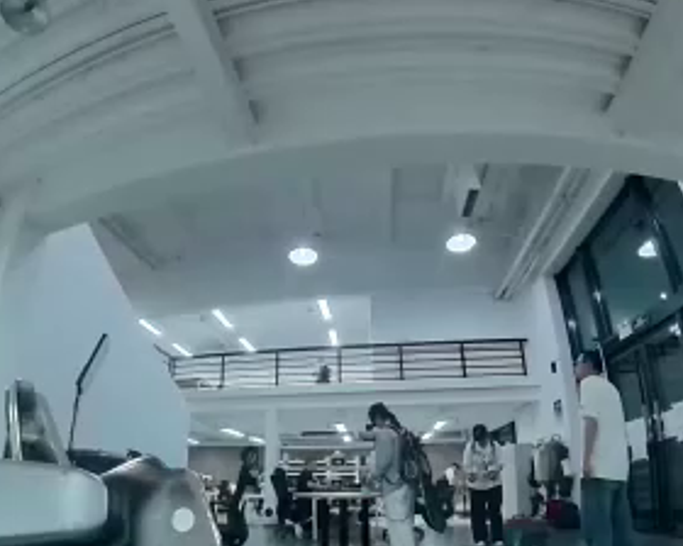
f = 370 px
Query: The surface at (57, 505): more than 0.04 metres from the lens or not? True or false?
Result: True.
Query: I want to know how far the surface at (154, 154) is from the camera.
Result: 1.86 metres.
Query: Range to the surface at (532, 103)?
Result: 1.78 metres.
